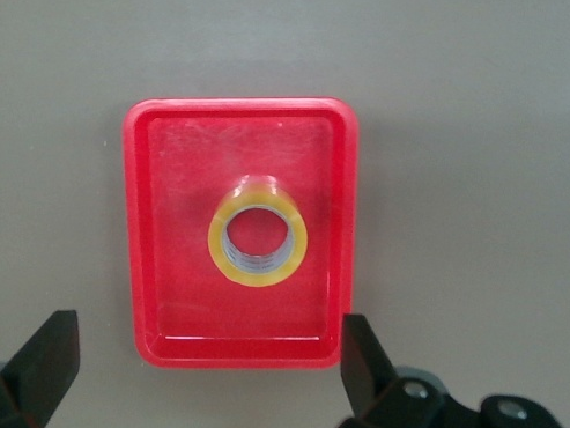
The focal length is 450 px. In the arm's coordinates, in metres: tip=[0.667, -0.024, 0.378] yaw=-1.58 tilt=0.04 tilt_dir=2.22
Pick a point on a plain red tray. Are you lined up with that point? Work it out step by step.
Plain red tray: at (190, 148)
Where the gripper would land: (241, 167)
Error right in the image ≈ -0.060 m
Error up in the image ≈ 0.022 m
Image right, in the arm's axes = (cos(yaw), sin(yaw)) = (cos(-1.58), sin(-1.58)) = (-0.009, -1.000)
Image up, in the arm's axes = (-sin(yaw), cos(yaw)) = (1.000, -0.009)
Move = error right × image right + error up × image up = -0.060 × (-0.009, -1.000) + 0.022 × (1.000, -0.009) = (0.023, 0.060) m
Target = tip + move = (0.667, -0.024) + (0.023, 0.060) = (0.690, 0.036) m
Distance to move = √(0.023² + 0.060²) = 0.064 m
Lined up (within 0.02 m)? 0.064 ≥ 0.02, so no
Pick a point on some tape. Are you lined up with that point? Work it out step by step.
Tape: at (249, 270)
Where the gripper would land: (241, 167)
Error right in the image ≈ 0.009 m
Error up in the image ≈ -0.115 m
Image right, in the arm's axes = (cos(yaw), sin(yaw)) = (cos(-1.58), sin(-1.58)) = (-0.009, -1.000)
Image up, in the arm's axes = (-sin(yaw), cos(yaw)) = (1.000, -0.009)
Move = error right × image right + error up × image up = 0.009 × (-0.009, -1.000) + (-0.115) × (1.000, -0.009) = (-0.115, -0.008) m
Target = tip + move = (0.667, -0.024) + (-0.115, -0.008) = (0.552, -0.032) m
Distance to move = √((-0.115)² + (-0.008)²) = 0.115 m
Lined up (within 0.02 m)? 0.115 ≥ 0.02, so no
